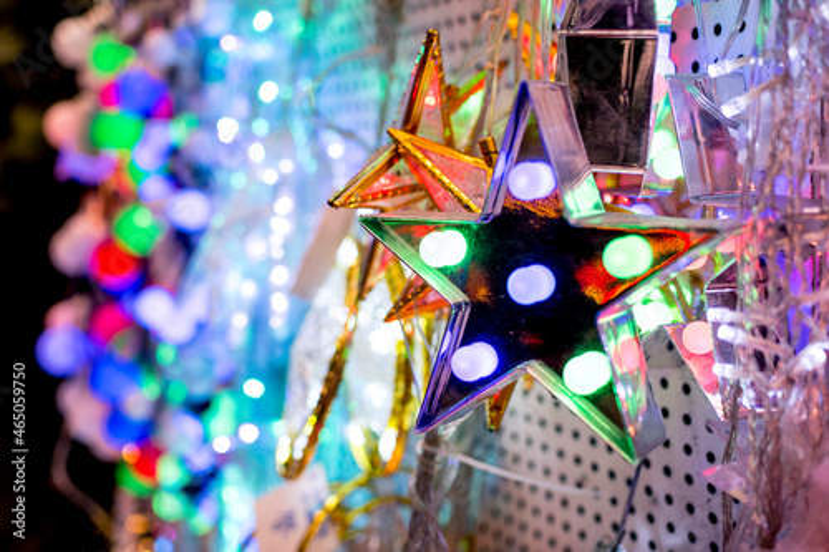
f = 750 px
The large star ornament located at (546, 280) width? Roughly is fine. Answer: 16 centimeters
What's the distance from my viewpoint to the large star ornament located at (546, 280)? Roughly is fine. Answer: 30 centimeters
